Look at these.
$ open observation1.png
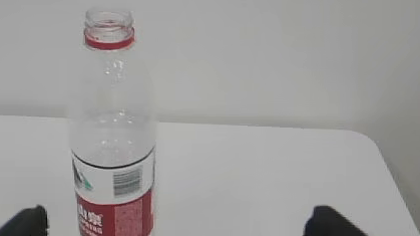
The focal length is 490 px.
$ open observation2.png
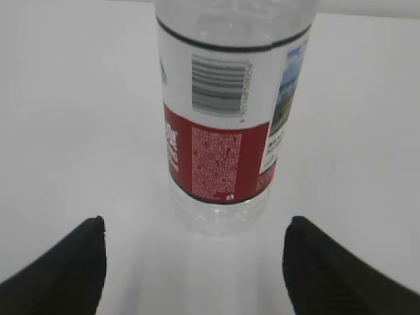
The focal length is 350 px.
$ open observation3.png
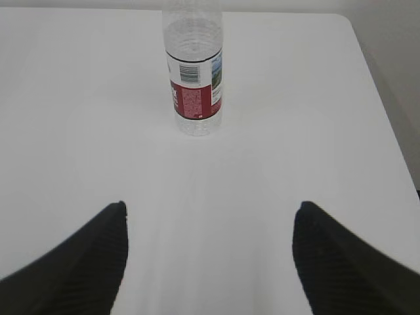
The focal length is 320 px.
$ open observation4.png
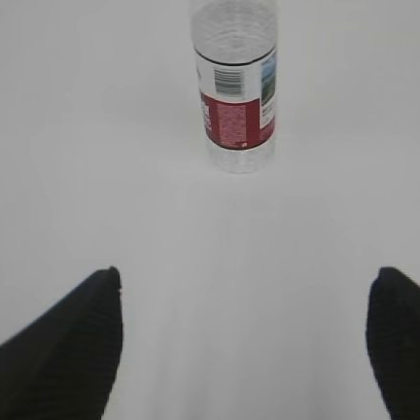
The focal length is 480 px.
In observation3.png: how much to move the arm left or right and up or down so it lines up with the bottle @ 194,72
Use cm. left 1.0 cm, up 0.2 cm
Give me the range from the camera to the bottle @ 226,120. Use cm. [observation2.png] approximately 14.2 cm
